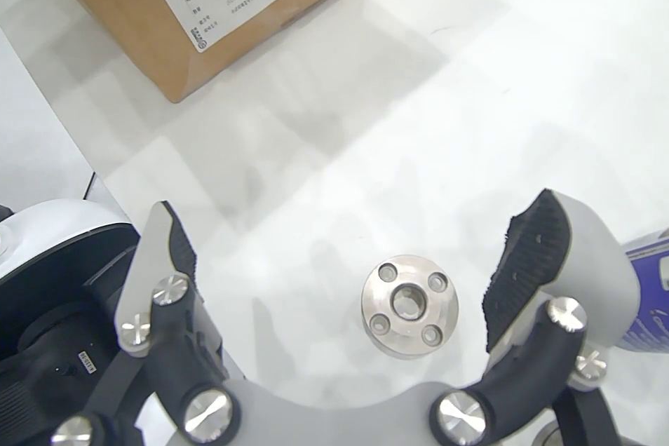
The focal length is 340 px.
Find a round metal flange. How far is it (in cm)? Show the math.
Position in the image: (408, 300)
Opposite edges: (409, 255), (409, 357)
Span in pixels = 357 - 255 = 102 px
True span ≈ 6.0 cm
Depth = focal length · true span / span in pixels = 340 · 6.0 / 102 = 20.0 cm
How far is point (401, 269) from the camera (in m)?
0.209
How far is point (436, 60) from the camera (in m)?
0.284
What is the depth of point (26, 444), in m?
0.453
